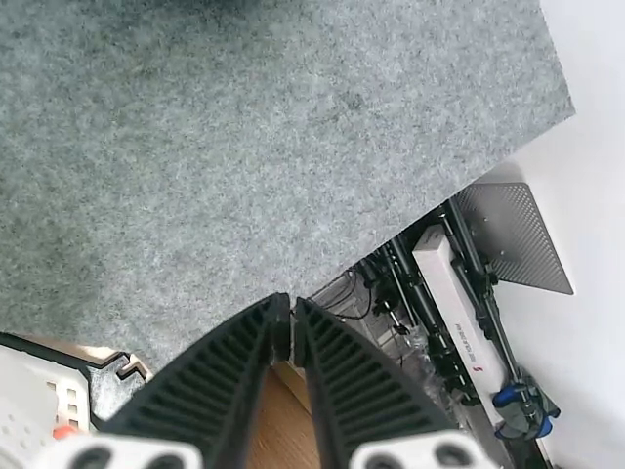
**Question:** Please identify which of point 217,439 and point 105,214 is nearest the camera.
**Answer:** point 217,439

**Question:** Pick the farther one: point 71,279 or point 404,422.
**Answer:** point 71,279

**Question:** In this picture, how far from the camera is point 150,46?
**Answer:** 9.9 inches

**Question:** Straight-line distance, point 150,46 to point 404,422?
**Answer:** 9.7 inches

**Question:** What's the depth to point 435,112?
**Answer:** 13.3 inches

